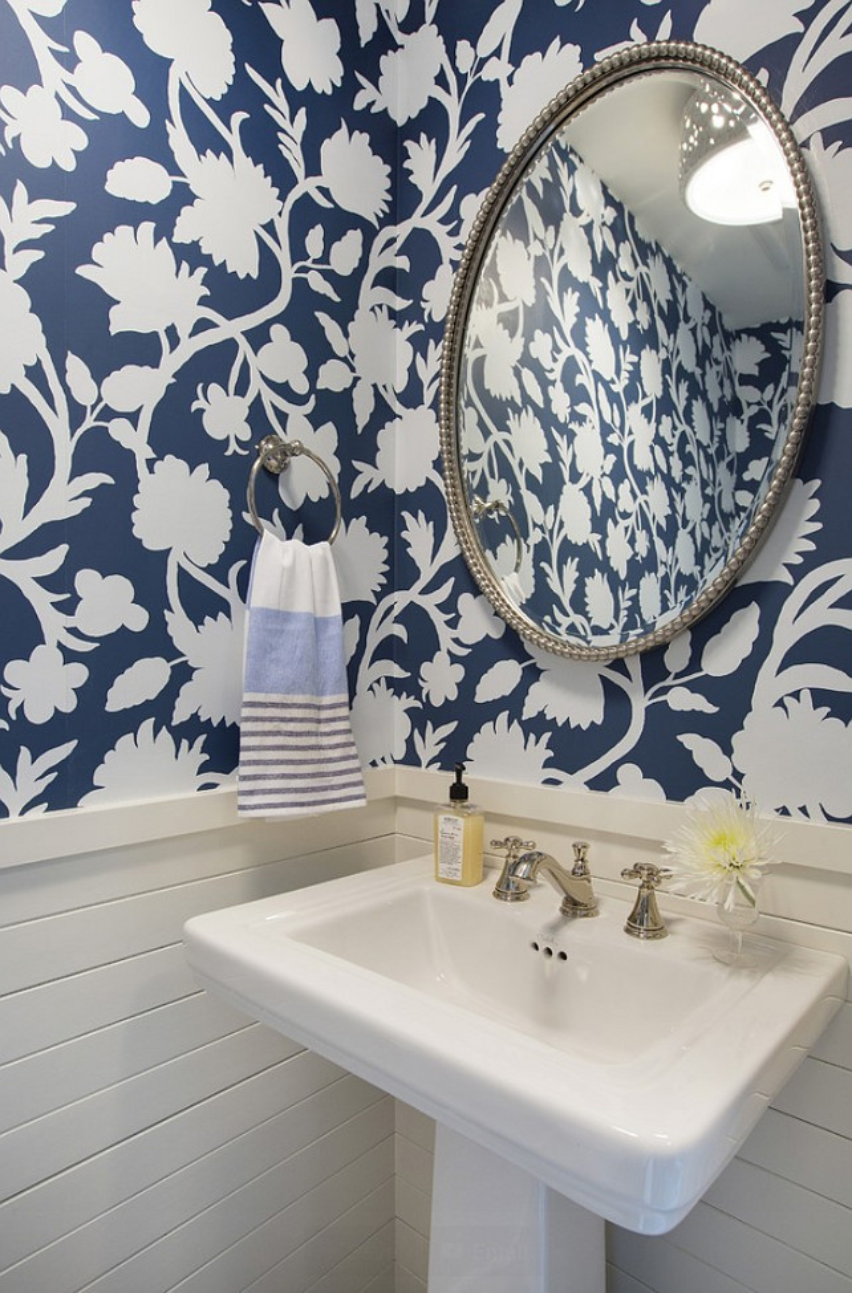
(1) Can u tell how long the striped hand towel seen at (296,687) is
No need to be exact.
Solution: Roughly 0.4 m
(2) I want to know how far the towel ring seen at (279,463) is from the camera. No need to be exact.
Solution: Roughly 1.3 m
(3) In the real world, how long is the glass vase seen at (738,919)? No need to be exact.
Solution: Roughly 0.1 m
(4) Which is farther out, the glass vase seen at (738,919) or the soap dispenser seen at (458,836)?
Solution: The soap dispenser
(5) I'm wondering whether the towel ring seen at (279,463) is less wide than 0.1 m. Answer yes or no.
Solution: No
